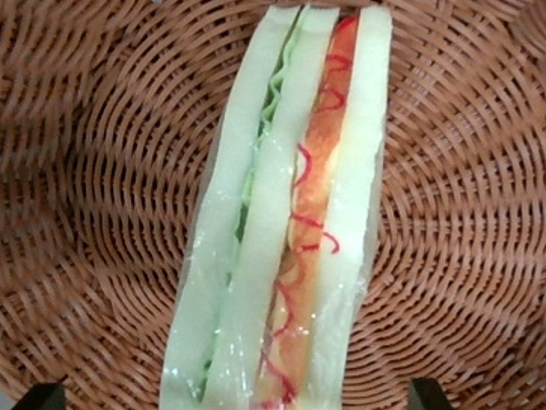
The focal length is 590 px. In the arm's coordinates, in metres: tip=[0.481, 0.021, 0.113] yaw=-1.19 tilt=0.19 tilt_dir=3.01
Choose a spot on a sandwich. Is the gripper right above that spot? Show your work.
Sandwich: pixel (281, 281)
Spot straight below the gripper: (269, 386)
Offset right in the picture ≈ 0.003 m
Offset up in the picture ≈ 0.028 m
Picture right, in the arm's axes = (cos(yaw), sin(yaw)) = (cos(-1.19), sin(-1.19)) = (0.372, -0.928)
Picture up, in the arm's axes = (-sin(yaw), cos(yaw)) = (0.928, 0.372)
Move = offset right × picture right + offset up × picture up = 0.003 × (0.372, -0.928) + 0.028 × (0.928, 0.372) = (0.027, 0.008) m
Goal = tip + move = (0.481, 0.021) + (0.027, 0.008) = (0.508, 0.029) m
Length of the move = √(0.027² + 0.008²) = 0.028 m
Lined up (within 0.02 m)? 0.028 ≥ 0.02, so no
